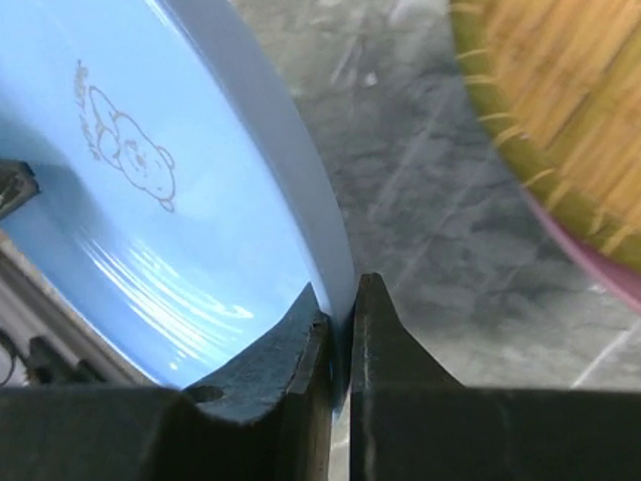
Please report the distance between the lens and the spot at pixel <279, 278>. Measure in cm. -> The spot at pixel <279, 278> sits about 16.5 centimeters away.
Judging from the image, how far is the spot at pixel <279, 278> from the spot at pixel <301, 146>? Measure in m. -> Close to 0.066 meters.
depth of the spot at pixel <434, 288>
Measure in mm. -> It's about 237 millimeters away.
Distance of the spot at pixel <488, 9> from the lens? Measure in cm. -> About 16.6 centimeters.
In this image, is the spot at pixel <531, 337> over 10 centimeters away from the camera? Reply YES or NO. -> YES.
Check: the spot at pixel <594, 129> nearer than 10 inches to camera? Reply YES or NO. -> YES.
